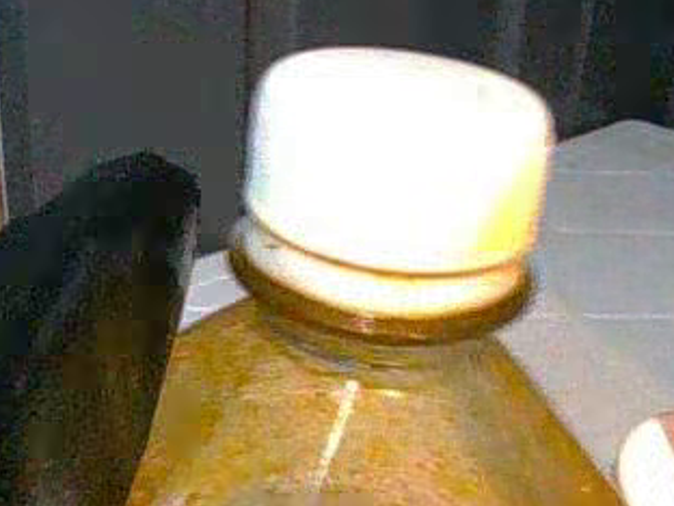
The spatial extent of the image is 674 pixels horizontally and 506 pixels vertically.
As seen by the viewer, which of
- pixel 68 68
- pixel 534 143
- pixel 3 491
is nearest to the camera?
pixel 3 491

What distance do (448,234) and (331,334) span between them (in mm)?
16

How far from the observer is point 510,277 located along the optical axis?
87 mm

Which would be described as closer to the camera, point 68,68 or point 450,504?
point 450,504

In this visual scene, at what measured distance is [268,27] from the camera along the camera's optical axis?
0.468m

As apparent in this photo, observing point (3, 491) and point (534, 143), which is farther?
point (534, 143)

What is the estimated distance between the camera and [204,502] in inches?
3.76

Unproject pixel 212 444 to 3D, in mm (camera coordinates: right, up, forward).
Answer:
(-13, -20, 97)

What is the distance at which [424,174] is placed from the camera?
3.04 inches

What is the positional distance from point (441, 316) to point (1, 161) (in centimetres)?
36.8

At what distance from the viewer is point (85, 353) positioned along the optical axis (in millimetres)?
71

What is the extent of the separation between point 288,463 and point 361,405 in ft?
0.033

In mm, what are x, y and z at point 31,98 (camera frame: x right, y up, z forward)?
(-134, 69, 391)

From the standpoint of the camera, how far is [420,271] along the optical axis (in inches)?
3.27

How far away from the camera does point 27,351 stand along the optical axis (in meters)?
0.066

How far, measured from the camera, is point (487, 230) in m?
0.082

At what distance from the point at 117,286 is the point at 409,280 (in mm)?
26

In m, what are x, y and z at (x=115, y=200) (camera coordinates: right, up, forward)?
(-0.020, 0.005, 0.082)

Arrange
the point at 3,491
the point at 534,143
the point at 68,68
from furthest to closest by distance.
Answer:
1. the point at 68,68
2. the point at 534,143
3. the point at 3,491

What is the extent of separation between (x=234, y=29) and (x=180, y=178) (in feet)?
1.237

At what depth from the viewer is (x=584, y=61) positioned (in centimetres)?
71.0
